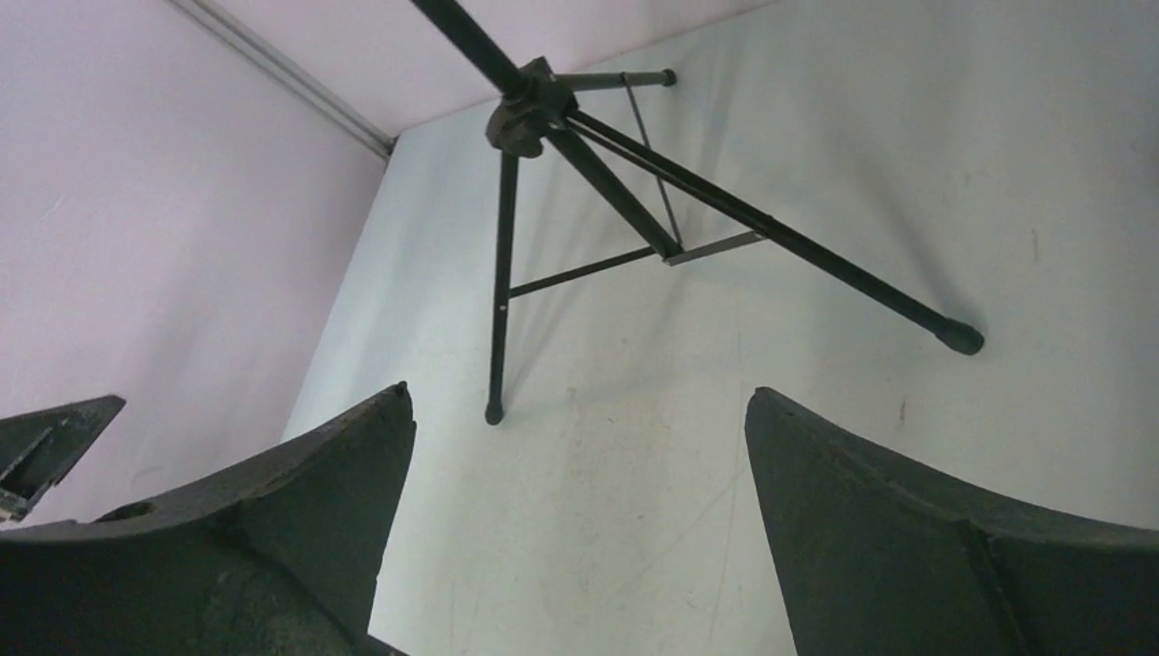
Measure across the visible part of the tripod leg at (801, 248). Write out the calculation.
Actual span: about 30.2 cm
Edges: (567, 119), (980, 348)
Span in the image = sqrt((980 - 567)^2 + (348 - 119)^2) = 472 px
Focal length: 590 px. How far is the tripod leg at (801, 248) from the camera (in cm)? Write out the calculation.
Distance from the camera = focal length * actual span / span in the image = 590 * 30.2 / 472 = 37.8 cm
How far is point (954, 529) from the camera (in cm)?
6.7
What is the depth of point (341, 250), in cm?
99.1
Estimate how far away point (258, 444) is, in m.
0.89
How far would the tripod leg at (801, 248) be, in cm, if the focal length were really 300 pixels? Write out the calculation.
Distance from the camera = focal length * actual span / span in the image = 300 * 30.2 / 472 = 19.2 cm
